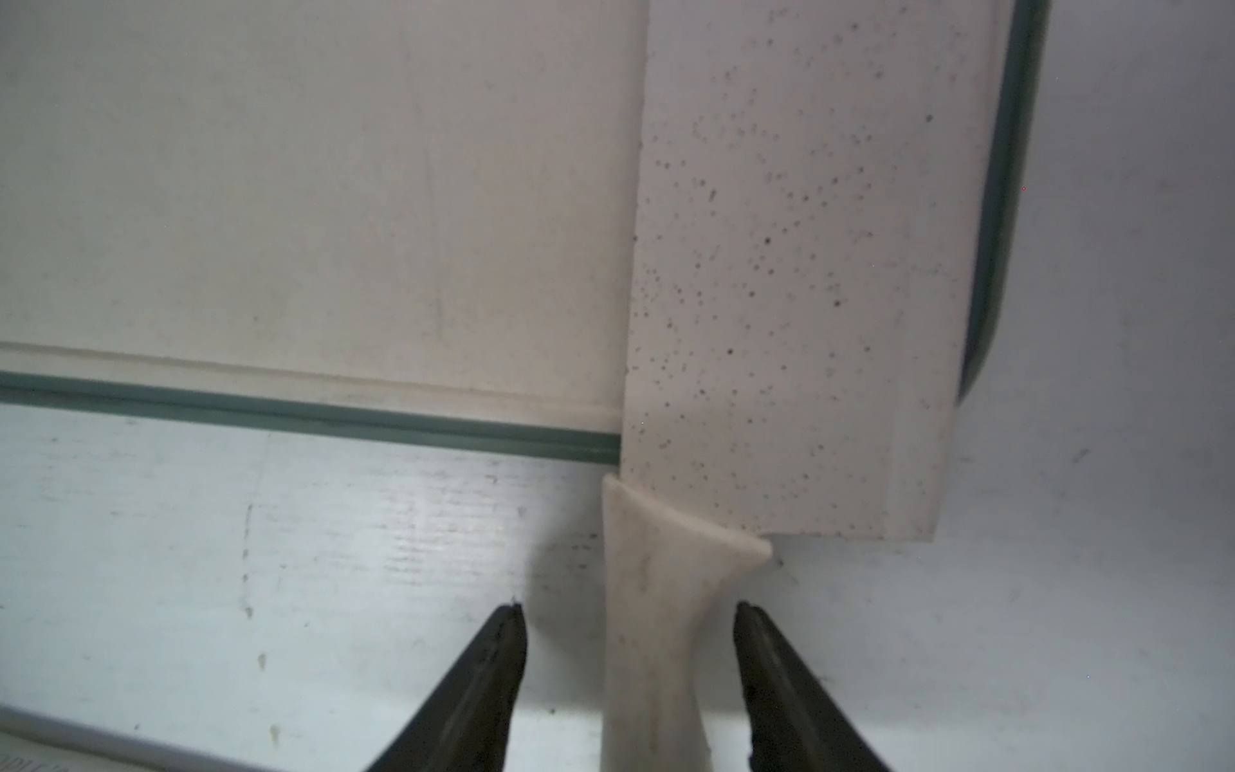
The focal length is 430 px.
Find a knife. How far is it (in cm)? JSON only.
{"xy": [802, 267], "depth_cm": 8.4}
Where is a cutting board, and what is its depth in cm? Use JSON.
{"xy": [334, 199], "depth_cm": 9.0}
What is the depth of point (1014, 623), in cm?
10.2
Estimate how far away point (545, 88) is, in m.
0.09
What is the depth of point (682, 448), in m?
0.09
